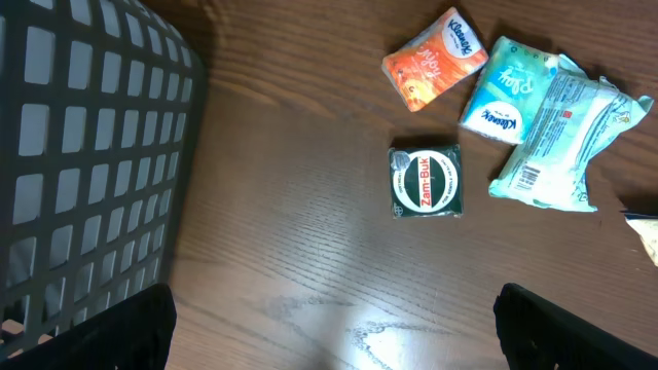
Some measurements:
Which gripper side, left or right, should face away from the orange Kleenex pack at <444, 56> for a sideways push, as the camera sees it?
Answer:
left
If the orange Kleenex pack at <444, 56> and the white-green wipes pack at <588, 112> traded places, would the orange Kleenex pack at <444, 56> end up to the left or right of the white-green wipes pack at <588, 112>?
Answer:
right
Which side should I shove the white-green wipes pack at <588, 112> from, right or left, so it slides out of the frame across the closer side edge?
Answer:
left
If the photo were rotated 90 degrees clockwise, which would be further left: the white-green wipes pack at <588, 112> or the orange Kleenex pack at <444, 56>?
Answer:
the white-green wipes pack
